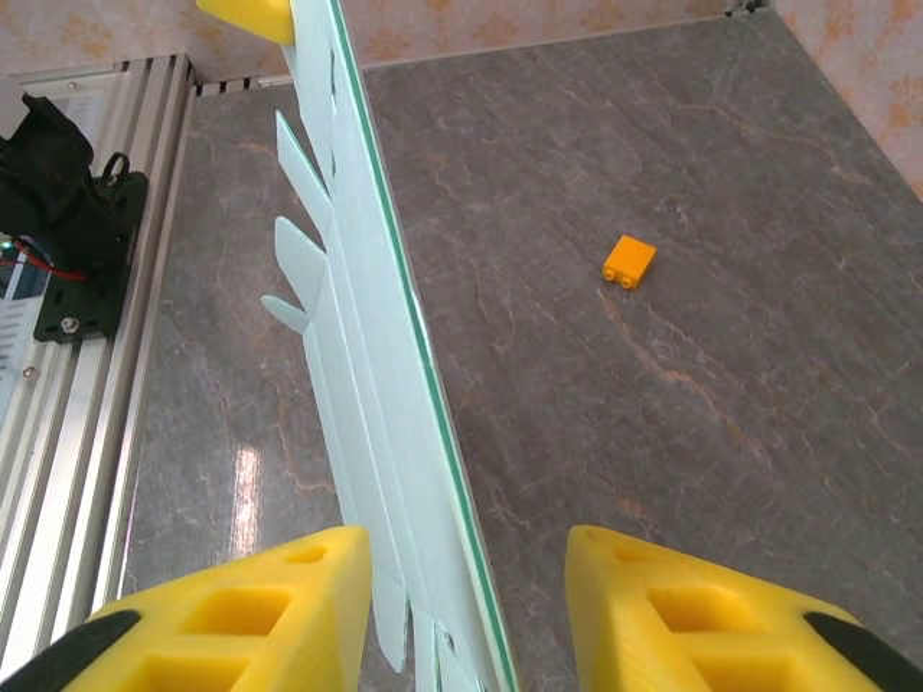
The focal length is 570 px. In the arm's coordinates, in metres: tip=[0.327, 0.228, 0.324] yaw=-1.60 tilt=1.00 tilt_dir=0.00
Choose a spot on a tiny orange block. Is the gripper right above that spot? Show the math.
Tiny orange block: pixel (629, 261)
Going straight down, the gripper lands at: (489, 646)
Gap right in the image ~ 0.127 m
Gap up in the image ~ 0.289 m
Image right, in the arm's axes = (cos(yaw), sin(yaw)) = (cos(-1.60), sin(-1.60)) = (-0.029, -1.000)
Image up, in the arm's axes = (-sin(yaw), cos(yaw)) = (1.000, -0.029)
Move = gap right * image right + gap up * image up = 0.127 * (-0.029, -1.000) + 0.289 * (1.000, -0.029) = (0.285, -0.135) m
Goal = tip + move = (0.327, 0.228) + (0.285, -0.135) = (0.612, 0.093) m
Distance to move = sqrt(0.285**2 + (-0.135)**2) = 0.315 m
Lined up (within 0.02 m)? 0.315 >= 0.02, so no
